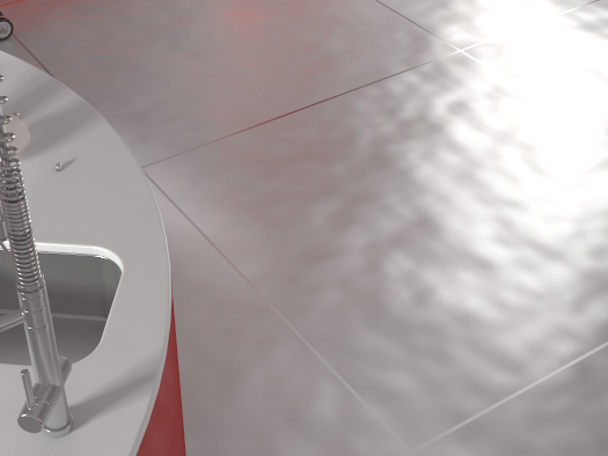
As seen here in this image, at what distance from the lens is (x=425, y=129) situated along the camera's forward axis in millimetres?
3852

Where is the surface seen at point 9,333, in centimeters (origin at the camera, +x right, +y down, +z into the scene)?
(-58, 21, 201)

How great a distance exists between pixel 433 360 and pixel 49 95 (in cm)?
131

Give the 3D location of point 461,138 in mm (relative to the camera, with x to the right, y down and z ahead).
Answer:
(572, -329, 3806)

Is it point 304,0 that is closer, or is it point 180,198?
point 180,198

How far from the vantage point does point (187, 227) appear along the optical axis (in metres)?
3.38

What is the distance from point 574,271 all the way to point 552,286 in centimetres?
11

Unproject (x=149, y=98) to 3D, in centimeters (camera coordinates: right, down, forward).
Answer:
(-61, -51, 399)

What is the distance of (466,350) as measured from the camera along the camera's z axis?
9.76 ft

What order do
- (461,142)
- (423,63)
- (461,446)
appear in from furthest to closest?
(423,63)
(461,142)
(461,446)

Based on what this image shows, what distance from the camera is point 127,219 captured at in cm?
200

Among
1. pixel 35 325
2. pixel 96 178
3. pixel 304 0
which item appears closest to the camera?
pixel 35 325

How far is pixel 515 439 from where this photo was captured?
273 centimetres

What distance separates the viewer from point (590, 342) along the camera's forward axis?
3.01m

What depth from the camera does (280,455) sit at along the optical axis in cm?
267

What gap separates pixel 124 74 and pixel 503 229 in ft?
5.52

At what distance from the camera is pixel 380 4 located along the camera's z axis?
15.2 feet

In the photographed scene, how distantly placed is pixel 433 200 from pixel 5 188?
7.74 feet

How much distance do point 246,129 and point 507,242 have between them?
1.08 m

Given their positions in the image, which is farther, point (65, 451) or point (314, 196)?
point (314, 196)

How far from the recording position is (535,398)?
9.32ft

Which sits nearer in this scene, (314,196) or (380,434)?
(380,434)

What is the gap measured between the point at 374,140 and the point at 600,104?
2.96ft
